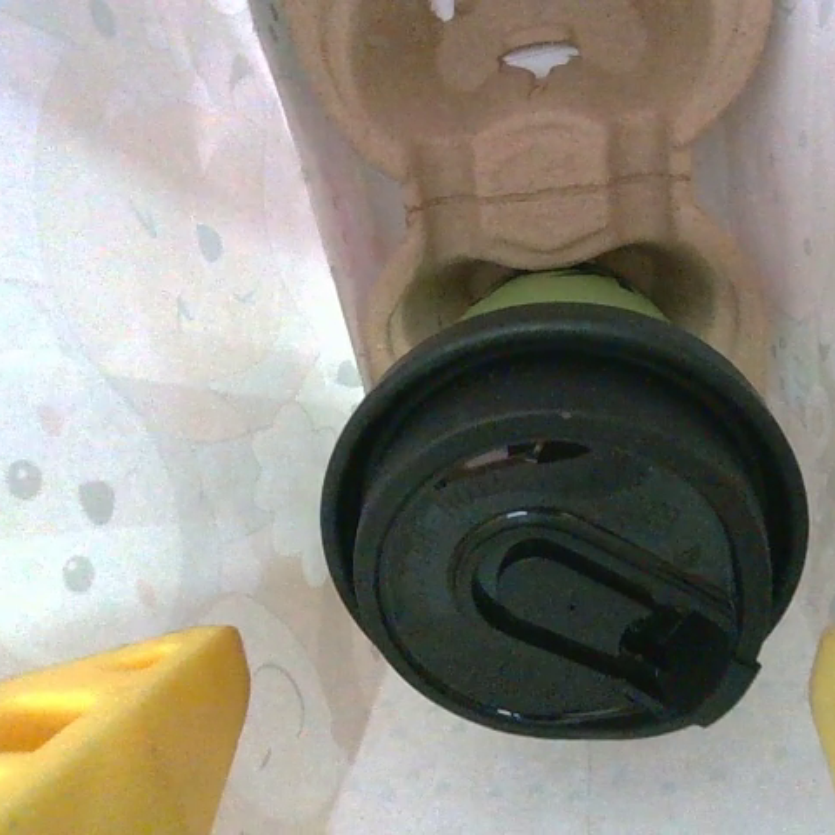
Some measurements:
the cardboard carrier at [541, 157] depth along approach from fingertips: 0.104 metres
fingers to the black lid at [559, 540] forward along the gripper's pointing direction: 0.019 metres
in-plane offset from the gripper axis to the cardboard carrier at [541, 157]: 0.003 metres to the right, 0.055 metres up
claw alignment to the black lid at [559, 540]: 0.005 metres to the right, 0.007 metres up
